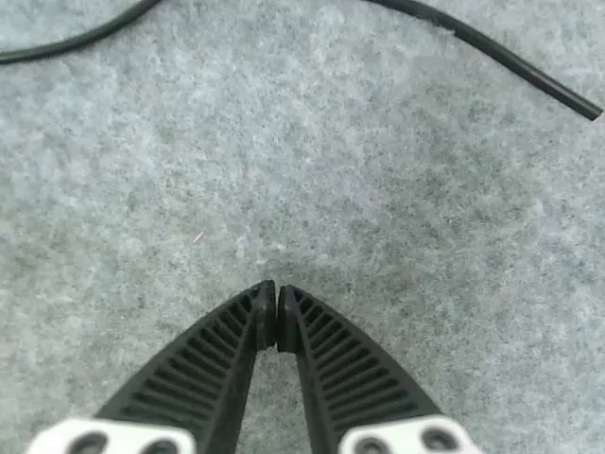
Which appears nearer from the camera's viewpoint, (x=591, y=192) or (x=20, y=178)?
(x=20, y=178)

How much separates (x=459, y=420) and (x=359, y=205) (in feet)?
0.262

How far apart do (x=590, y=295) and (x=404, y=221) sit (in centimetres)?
7.7

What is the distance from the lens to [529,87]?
15.7 centimetres

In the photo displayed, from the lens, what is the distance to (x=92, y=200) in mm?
126

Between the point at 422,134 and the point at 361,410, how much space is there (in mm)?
97

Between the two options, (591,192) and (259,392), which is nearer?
(259,392)

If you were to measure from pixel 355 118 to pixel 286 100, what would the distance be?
0.078 feet

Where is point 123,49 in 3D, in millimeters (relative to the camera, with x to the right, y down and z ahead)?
(-57, -54, 130)

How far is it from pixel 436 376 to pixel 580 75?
0.410 feet

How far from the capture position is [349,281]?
0.458 ft

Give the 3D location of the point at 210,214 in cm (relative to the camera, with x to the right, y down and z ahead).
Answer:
(-3.1, -0.4, 13.2)

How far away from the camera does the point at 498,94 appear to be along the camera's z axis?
154mm

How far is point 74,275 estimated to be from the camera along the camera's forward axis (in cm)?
12.4

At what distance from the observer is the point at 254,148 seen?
5.35 inches

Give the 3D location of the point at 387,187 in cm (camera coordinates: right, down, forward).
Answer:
(2.6, -1.3, 14.4)

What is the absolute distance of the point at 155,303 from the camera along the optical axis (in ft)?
0.419

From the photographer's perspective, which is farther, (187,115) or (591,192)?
(591,192)

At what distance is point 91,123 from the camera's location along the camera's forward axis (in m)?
0.127

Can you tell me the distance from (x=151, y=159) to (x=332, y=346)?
77 mm

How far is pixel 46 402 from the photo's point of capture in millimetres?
121
